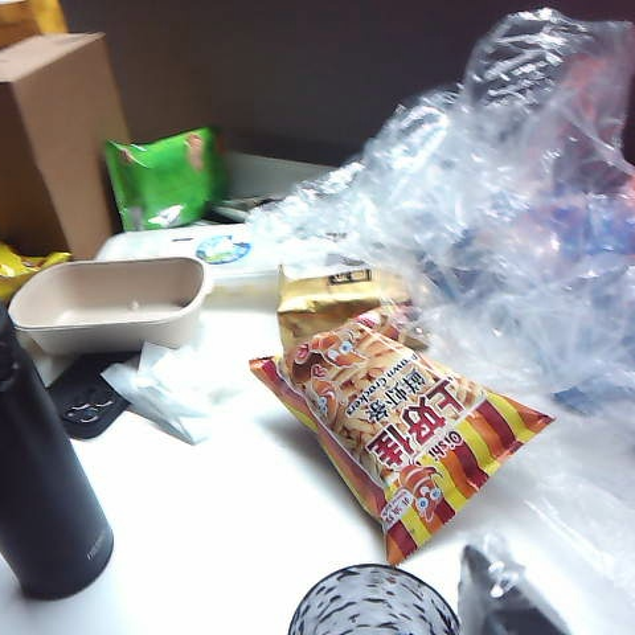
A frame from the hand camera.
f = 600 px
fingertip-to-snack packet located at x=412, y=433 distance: 0.320 metres
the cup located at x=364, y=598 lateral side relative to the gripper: Right
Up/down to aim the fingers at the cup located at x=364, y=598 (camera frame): Down
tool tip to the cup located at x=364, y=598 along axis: 0.120 metres
